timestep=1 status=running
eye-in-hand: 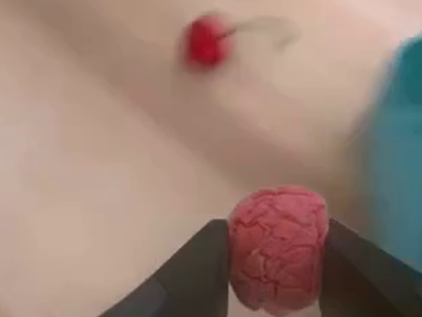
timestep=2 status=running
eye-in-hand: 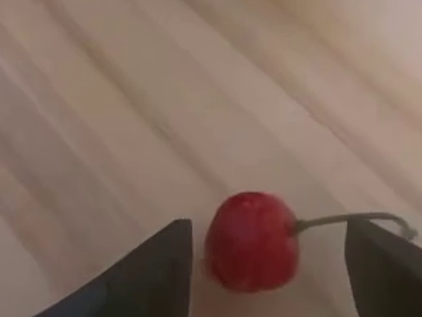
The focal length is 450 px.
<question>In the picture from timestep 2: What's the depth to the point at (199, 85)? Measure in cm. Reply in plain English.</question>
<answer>That's 13.8 cm.</answer>
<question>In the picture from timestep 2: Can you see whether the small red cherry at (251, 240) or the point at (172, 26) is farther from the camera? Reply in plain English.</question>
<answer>The point at (172, 26) is the farther one.</answer>
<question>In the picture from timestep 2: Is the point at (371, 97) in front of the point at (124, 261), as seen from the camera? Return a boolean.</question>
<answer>false</answer>
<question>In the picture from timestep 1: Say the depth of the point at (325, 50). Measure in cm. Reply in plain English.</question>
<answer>The camera is 24.6 cm from the point at (325, 50).</answer>
